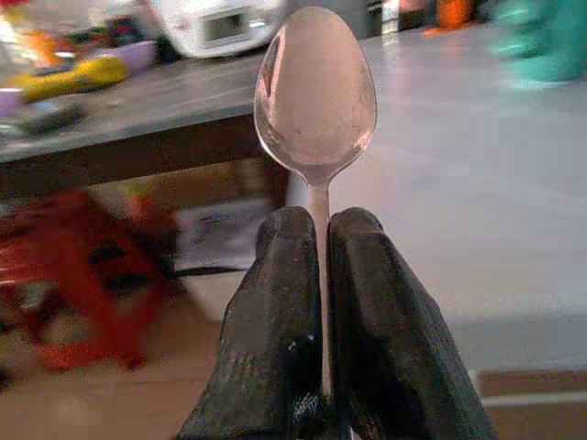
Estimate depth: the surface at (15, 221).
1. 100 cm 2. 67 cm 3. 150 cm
1
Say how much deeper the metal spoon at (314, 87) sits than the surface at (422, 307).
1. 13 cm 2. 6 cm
2
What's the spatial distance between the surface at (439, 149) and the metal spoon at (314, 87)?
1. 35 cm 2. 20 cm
2
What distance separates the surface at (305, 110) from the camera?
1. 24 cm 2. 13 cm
2
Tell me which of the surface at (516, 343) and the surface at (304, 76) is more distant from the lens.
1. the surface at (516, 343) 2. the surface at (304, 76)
1
